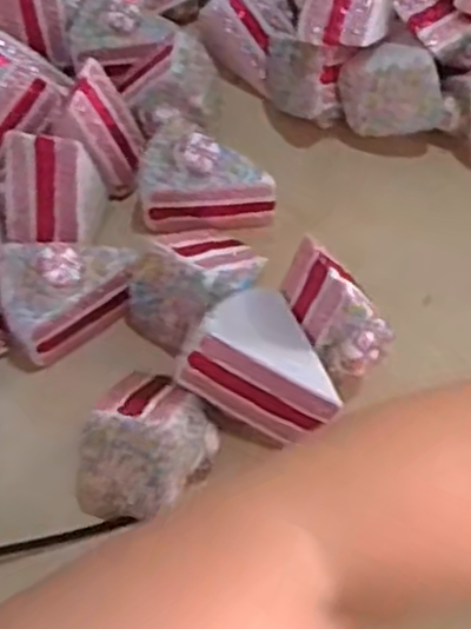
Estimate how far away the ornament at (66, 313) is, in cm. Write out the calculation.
Endpoints: (0, 296), (129, 296)
Physical size ≈ 8.2 cm
Size in pixels = 129 − 0 = 129 px
Focal length ≈ 840 px
Depth = focal length × physical size ÷ size in pixels = 840 × 8.2 ÷ 129 = 53.4 cm
